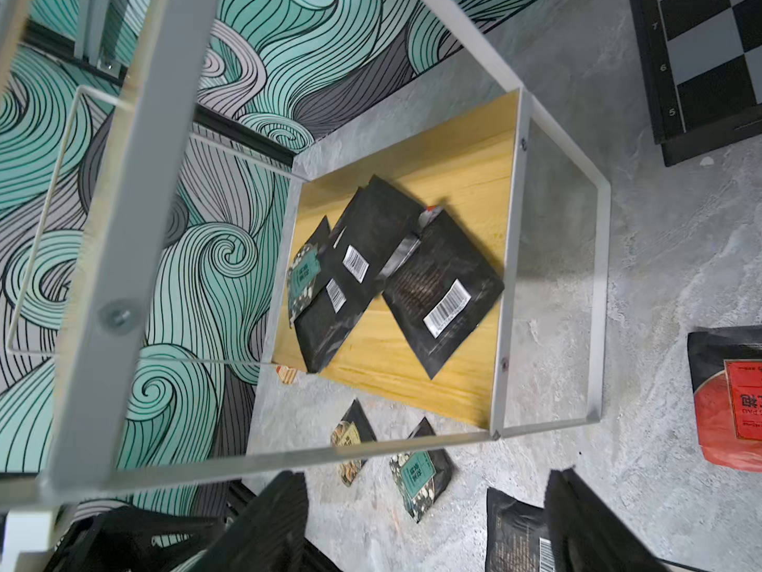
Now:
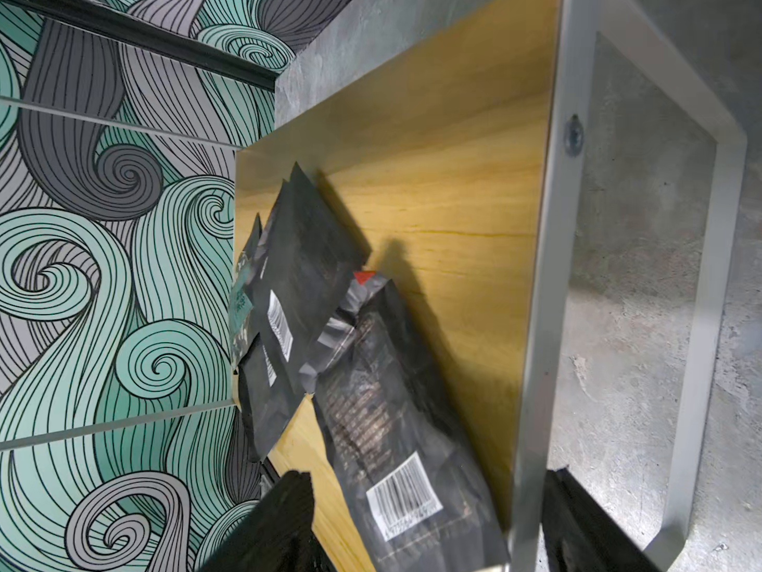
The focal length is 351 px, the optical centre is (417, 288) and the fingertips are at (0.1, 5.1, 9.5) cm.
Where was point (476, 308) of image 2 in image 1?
[486, 211]
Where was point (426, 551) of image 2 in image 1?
[458, 328]
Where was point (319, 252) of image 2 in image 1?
[393, 212]
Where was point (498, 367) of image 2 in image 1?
[495, 229]
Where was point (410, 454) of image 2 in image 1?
[453, 282]
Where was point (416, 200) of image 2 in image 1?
[452, 177]
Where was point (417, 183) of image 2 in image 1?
[455, 170]
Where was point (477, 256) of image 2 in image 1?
[487, 190]
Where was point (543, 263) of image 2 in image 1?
[511, 185]
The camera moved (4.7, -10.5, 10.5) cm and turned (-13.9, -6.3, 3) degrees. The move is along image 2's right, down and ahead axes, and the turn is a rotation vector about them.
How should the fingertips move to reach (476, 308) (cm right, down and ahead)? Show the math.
Same point in image 1: (486, 211)
Lens distortion: small
With the camera's turn undone = (486, 211) rotated by (13.9, 6.3, -3) degrees = (529, 106)
Shift in y = 106 - 308 = -202 px
Pixels from centre = 106 - 288 = -182 px
Depth = (focal length * move down - pixels from centre * move ahead) / shift = (351 * (-10.5) - (-182) * 10.5) / (-202) = (-3685.5 - (-1911)) / (-202) = -1774.5 / (-202) = 8.8 cm
Right of the camera = (x - centre x) * depth / focal length = (476 - 417) * 8.8 / 351 = 1.5 cm
Down from the camera = (y - centre y) * depth / focal length = (308 - 288) * 8.8 / 351 = 0.5 cm
Offset = (right, down, depth) - fingertips = (1.5, 0.5, 8.8) - (0.1, 5.1, 9.5) = (1.4, -4.6, -0.7) cm
Between the fingers? no
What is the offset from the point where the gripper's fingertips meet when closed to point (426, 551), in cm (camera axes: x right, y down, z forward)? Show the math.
Same point in image 1: (458, 328)
Lens distortion: small
With the camera's turn undone = (458, 328) rotated by (13.9, 6.3, -3) degrees = (498, 239)
Shift in y = 239 - 551 = -312 px
Pixels from centre = 239 - 288 = -49 px
Depth = (focal length * move down - pixels from centre * move ahead) / shift = (351 * (-10.5) - (-49) * 10.5) / (-312) = (-3685.5 - (-514.5)) / (-312) = -3171 / (-312) = 10.2 cm
Right of the camera ~ 0.2 cm
Down from the camera ~ 7.2 cm
Offset = (right, down, depth) - fingertips = (0.2, 7.2, 10.2) - (0.1, 5.1, 9.5) = (0.1, 2.1, 0.7) cm
Between the fingers? no
